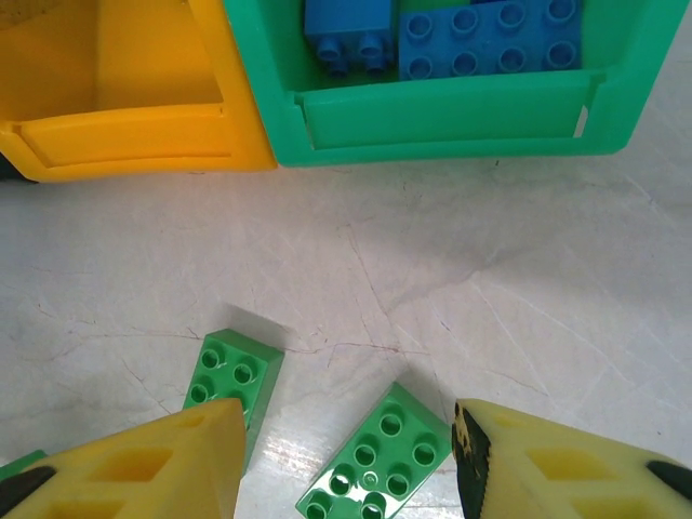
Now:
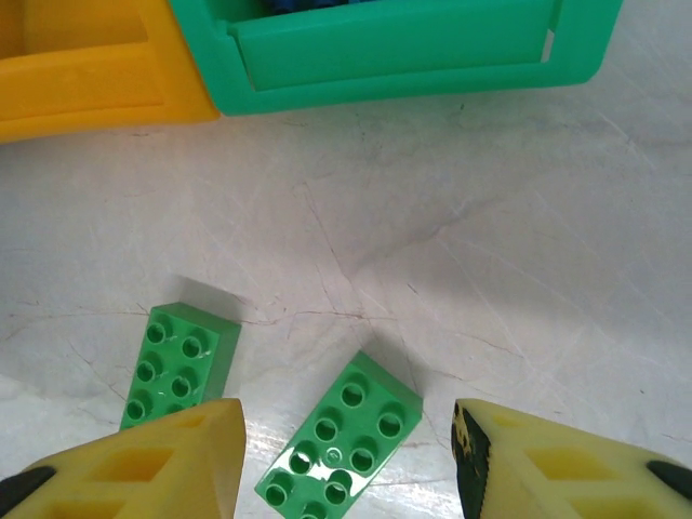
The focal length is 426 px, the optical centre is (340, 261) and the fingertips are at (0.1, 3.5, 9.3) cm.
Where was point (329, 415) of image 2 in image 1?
[368, 442]
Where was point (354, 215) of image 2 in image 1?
[393, 257]
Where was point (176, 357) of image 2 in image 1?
[228, 381]
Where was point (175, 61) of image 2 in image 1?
[245, 121]
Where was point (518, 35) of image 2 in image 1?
[555, 112]
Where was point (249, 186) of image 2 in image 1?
[296, 226]
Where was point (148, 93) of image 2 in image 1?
[217, 146]
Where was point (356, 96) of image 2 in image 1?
[404, 157]
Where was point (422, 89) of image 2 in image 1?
[465, 154]
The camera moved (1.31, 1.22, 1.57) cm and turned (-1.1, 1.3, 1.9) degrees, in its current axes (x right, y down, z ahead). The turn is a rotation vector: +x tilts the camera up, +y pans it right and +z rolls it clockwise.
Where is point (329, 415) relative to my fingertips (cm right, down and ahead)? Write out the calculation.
Match in image 1: (368, 442)
Lens distortion: small
With the camera's turn undone = (368, 442) rotated by (1.1, -1.3, -1.9) degrees = (364, 431)
Disparity in x = 364 - 329 = 35 px
Pixels from centre = 364 - 340 = 24 px
Depth = (focal length × move right - pixels from centre × move ahead) / disparity = (426 × 1.31 - 24 × 1.57) / 35 = (558.06 - 37.68) / 35 = 520.38 / 35 = 14.9 cm
Right of the camera = (x - centre x) × depth / focal length = (329 - 340) × 14.9 / 426 = -0.4 cm
Down from the camera = (y - centre y) × depth / focal length = (415 - 261) × 14.9 / 426 = 5.4 cm
Offset = (right, down, depth) - fingertips = (-0.4, 5.4, 14.9) - (0.1, 3.5, 9.3) = (-0.5, 1.9, 5.6) cm
Would closing now pinch that exact spot? no
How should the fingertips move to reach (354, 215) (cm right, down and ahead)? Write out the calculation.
Match in image 1: (393, 257)
Lens distortion: small
With the camera's turn undone = (393, 257) rotated by (1.1, -1.3, -1.9) degrees = (383, 247)
Disparity in y = 247 - 215 = 32 px
Pixels from centre = 247 - 261 = -14 px
Depth = (focal length × move down - pixels from centre × move ahead) / disparity = (426 × 1.22 - (-14) × 1.57) / 32 = (519.72 - (-21.98)) / 32 = 541.7 / 32 = 16.9 cm
Right of the camera = (x - centre x) × depth / focal length = (354 - 340) × 16.9 / 426 = 0.6 cm
Down from the camera = (y - centre y) × depth / focal length = (215 - 261) × 16.9 / 426 = -1.8 cm
Offset = (right, down, depth) - fingertips = (0.6, -1.8, 16.9) - (0.1, 3.5, 9.3) = (0.5, -5.3, 7.6) cm
Would closing now pinch that exact spot? no
